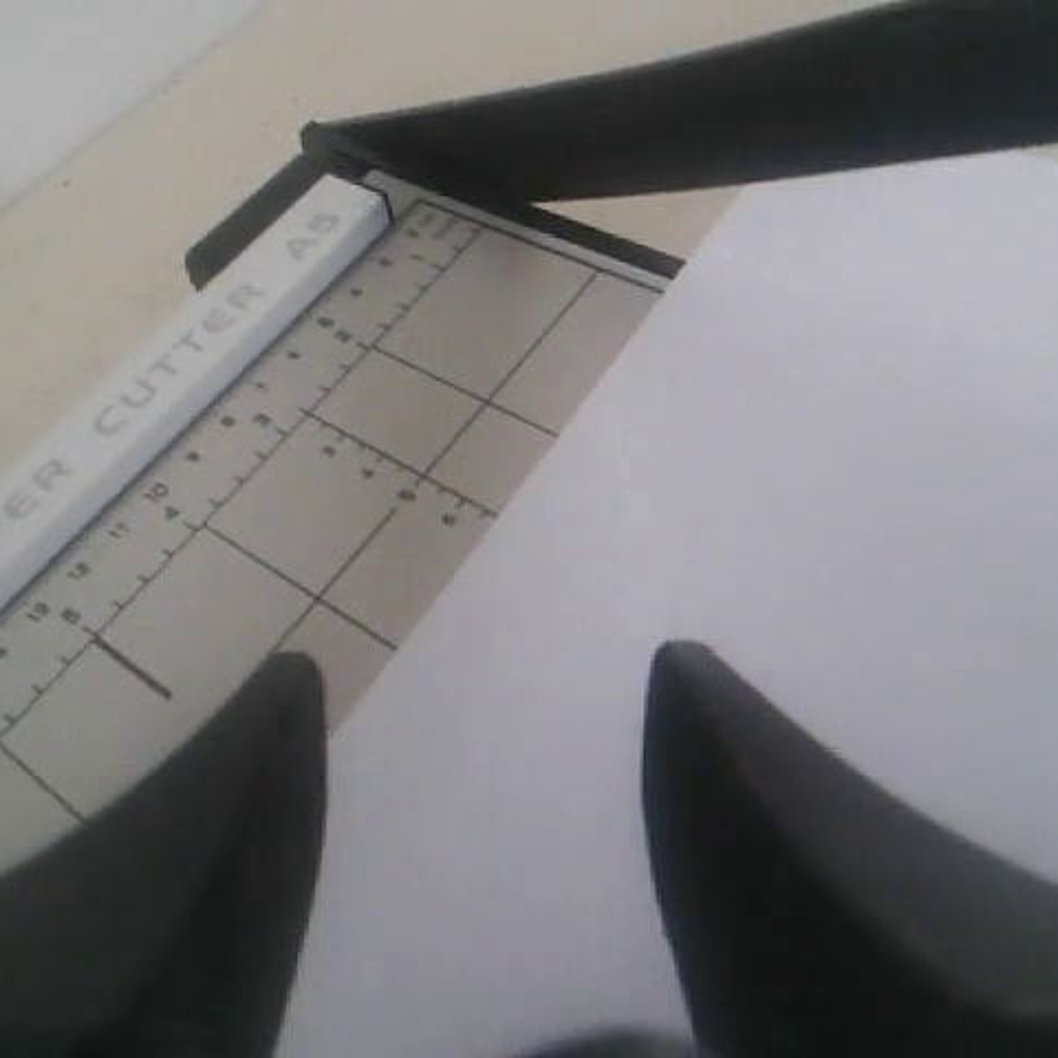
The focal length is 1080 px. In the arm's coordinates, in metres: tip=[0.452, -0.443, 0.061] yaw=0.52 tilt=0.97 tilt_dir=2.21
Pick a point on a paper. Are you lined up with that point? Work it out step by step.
Paper: at (882, 461)
Where the gripper would land if lowered vertically: (554, 887)
Offset right in the picture ≈ 0.061 m
Offset up in the picture ≈ 0.070 m
Picture right, in the arm's axes = (cos(yaw), sin(yaw)) = (cos(0.52), sin(0.52)) = (0.868, 0.497)
Picture up, in the arm's axes = (-sin(yaw), cos(yaw)) = (-0.497, 0.868)
Move = offset right × picture right + offset up × picture up = 0.061 × (0.868, 0.497) + 0.070 × (-0.497, 0.868) = (0.018, 0.091) m
Goal = tip + move = (0.452, -0.443) + (0.018, 0.091) = (0.470, -0.352) m
Length of the move = √(0.018² + 0.091²) = 0.093 m
Lined up (within 0.02 m)? 0.093 ≥ 0.02, so no
